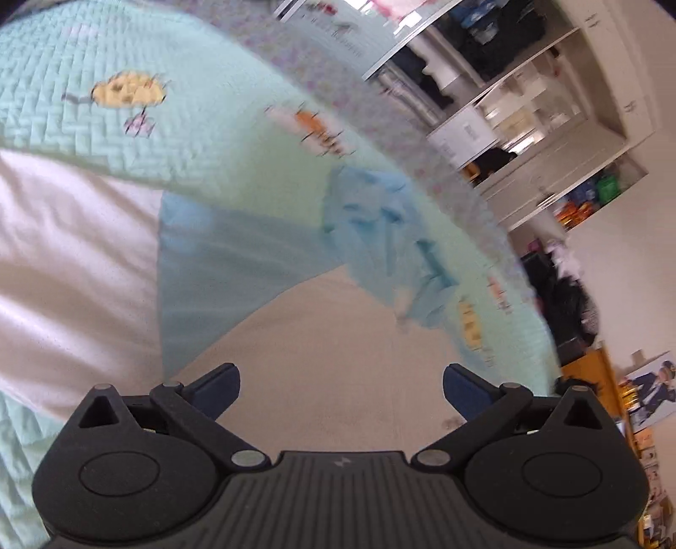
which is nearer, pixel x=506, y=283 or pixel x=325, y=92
Out of pixel x=506, y=283 and pixel x=325, y=92, closest to the camera is pixel x=325, y=92.
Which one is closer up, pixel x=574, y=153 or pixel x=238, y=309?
From the camera's viewpoint, the closer of pixel x=574, y=153 and pixel x=238, y=309 is pixel x=238, y=309.
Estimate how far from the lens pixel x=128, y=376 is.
The range from the camera to pixel x=128, y=376 is 139 mm.
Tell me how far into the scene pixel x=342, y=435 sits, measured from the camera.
Pixel x=342, y=435 appears at a camera distance of 213 mm.
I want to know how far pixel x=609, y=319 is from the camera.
Pixel x=609, y=319 appears at a camera distance of 1689 mm.
